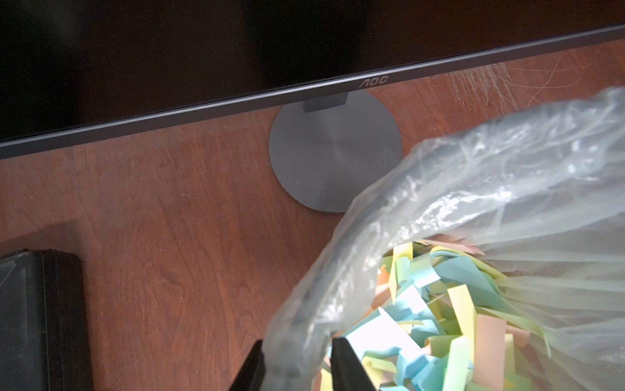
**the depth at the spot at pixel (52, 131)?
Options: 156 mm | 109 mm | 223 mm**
156 mm

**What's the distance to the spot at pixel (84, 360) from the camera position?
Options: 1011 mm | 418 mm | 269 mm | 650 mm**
269 mm

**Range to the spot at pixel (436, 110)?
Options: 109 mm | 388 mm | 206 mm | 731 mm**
388 mm

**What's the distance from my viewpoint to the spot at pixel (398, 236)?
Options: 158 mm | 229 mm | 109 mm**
109 mm

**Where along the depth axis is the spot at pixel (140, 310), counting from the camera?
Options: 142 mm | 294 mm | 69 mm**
294 mm

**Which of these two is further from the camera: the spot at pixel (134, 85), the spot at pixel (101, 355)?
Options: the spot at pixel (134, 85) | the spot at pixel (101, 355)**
the spot at pixel (101, 355)

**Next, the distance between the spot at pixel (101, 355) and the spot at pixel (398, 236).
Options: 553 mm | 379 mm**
379 mm

